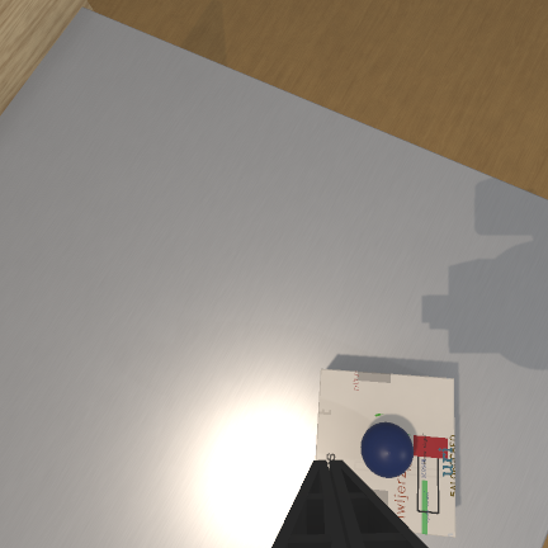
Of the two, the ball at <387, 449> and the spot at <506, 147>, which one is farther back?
The spot at <506, 147>

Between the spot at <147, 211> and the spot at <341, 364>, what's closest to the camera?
The spot at <341, 364>

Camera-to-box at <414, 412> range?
Roughly 362 mm

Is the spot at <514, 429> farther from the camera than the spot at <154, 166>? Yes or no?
No

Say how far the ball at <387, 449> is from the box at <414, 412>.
Roughly 53 mm

